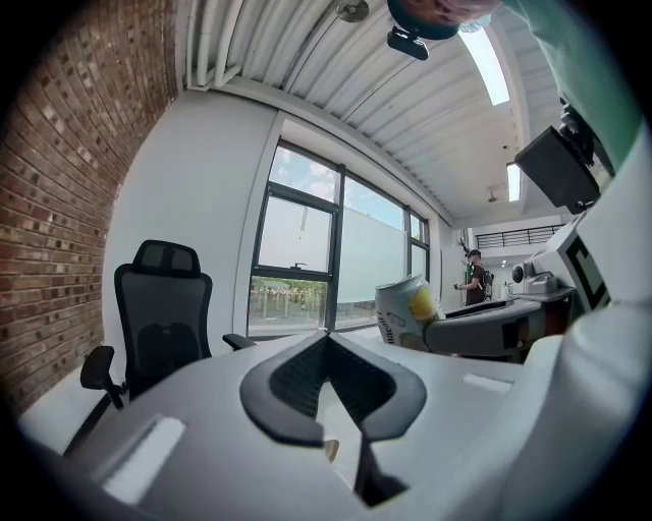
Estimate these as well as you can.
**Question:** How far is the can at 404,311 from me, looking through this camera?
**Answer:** Approximately 0.13 metres

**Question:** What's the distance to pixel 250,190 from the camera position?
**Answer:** Approximately 1.05 metres

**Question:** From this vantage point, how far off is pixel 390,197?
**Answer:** Approximately 2.45 metres

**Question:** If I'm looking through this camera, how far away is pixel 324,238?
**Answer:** Approximately 1.72 metres

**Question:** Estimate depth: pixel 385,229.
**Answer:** Approximately 2.31 metres

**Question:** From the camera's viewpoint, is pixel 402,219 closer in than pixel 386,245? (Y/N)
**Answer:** N

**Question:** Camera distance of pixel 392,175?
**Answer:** Approximately 2.05 metres

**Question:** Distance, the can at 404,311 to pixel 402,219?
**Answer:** Approximately 3.04 metres

